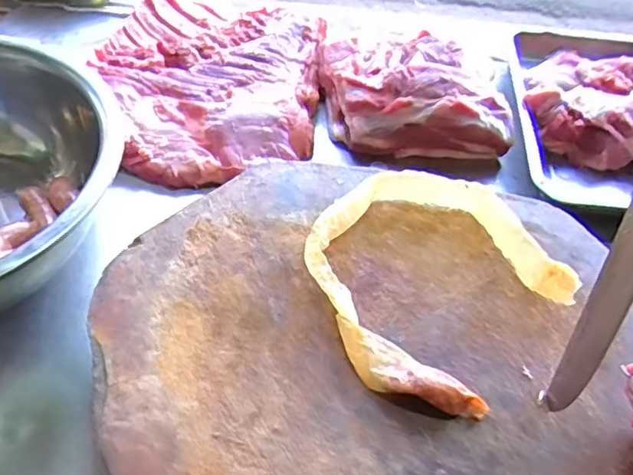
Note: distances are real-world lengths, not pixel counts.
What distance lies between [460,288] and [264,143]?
32.1 cm

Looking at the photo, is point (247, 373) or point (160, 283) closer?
point (247, 373)

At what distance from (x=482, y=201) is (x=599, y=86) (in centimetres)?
43.1

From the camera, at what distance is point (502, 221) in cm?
51.2

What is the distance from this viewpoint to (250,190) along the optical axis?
550 millimetres

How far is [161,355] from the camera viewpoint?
1.391 ft

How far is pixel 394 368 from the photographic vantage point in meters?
0.418

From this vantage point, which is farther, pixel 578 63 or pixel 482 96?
pixel 578 63

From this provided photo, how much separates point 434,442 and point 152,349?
216 millimetres

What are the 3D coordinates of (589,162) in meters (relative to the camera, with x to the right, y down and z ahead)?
(0.353, -0.097, 0.734)

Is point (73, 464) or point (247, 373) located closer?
point (247, 373)

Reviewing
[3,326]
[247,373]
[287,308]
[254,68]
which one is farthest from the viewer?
[254,68]

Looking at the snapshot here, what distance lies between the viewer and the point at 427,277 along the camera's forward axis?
1.623ft

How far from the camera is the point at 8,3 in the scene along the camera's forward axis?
0.938 m

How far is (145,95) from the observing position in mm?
709

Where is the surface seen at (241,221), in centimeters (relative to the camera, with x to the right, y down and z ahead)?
(-6.9, -1.5, 52.3)

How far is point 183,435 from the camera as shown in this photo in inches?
15.18

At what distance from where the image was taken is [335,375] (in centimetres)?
42.5

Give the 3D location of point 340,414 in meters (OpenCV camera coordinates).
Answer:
(0.017, 0.126, 0.403)

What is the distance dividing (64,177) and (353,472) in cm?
43.4

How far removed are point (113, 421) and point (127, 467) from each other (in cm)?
3.4

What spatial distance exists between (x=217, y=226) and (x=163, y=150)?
0.209 meters

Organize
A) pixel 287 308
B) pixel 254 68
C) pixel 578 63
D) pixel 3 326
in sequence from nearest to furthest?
pixel 287 308 → pixel 3 326 → pixel 254 68 → pixel 578 63
